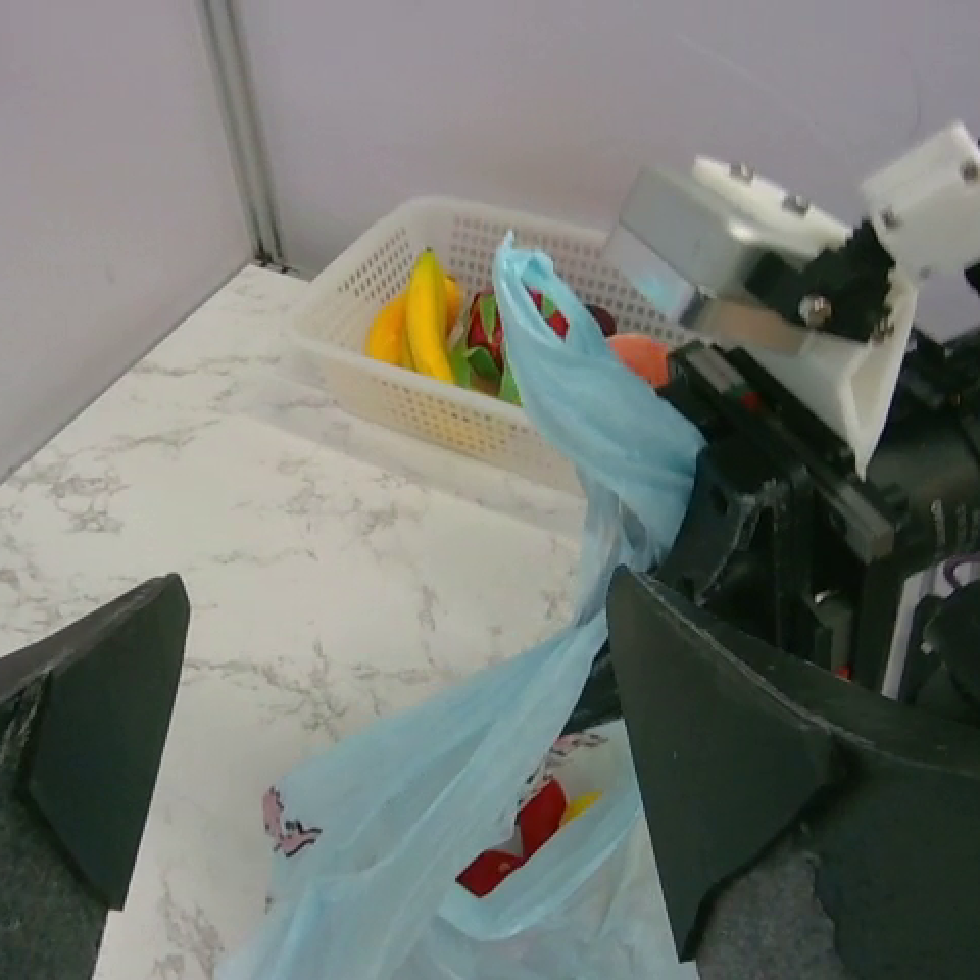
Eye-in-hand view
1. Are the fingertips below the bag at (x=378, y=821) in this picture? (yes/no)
No
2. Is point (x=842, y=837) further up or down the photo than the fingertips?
Down
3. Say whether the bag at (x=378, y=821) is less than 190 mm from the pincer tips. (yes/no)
Yes
